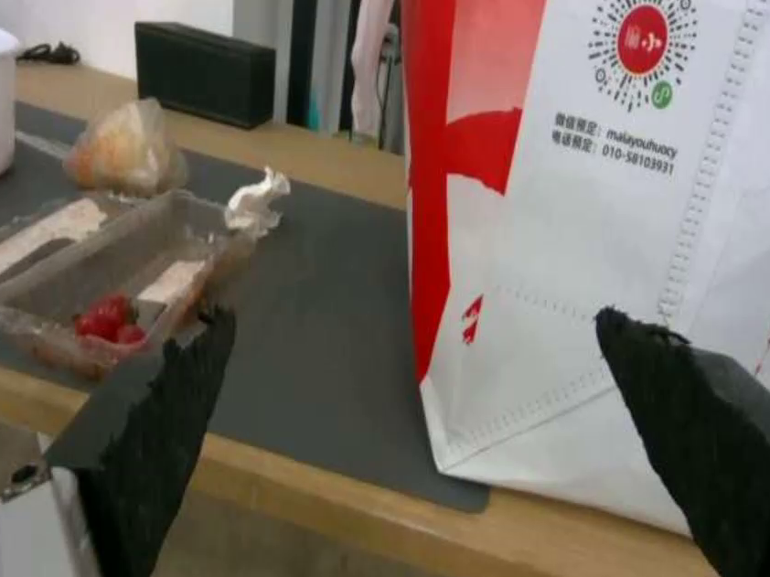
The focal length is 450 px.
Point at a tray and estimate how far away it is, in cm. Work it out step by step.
Position in the image: (158, 254)
Endpoints: (26, 346), (227, 230)
Apparent span = √((227 - 26)² + (346 - 230)²) = 232 px
True span ≈ 19.6 cm
Distance = focal length × true span / apparent span = 450 × 19.6 / 232 = 38.0 cm
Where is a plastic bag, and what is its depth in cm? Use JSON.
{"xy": [124, 154], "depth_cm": 45.1}
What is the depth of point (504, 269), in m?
0.238
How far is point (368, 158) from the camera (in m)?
0.773
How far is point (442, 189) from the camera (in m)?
0.253
